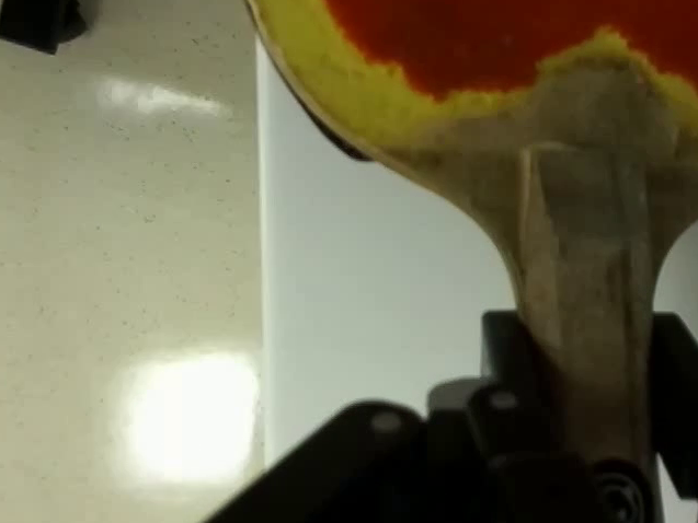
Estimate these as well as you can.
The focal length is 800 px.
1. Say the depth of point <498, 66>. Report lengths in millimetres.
146
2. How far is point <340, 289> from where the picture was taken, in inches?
8.5
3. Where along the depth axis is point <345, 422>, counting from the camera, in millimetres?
119
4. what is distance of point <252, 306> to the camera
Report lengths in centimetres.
115.8
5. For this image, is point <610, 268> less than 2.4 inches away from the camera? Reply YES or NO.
NO
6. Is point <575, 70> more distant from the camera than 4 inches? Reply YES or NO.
YES
